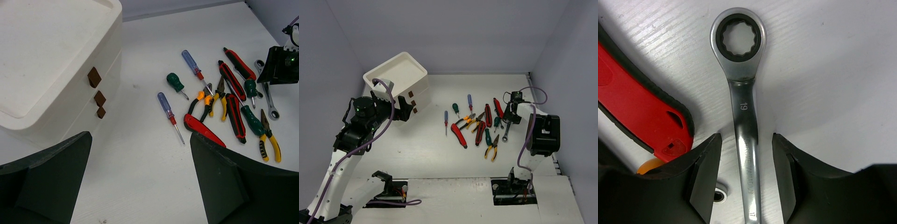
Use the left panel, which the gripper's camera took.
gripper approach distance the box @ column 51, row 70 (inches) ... 5.0
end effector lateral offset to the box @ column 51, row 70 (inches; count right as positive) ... -5.1
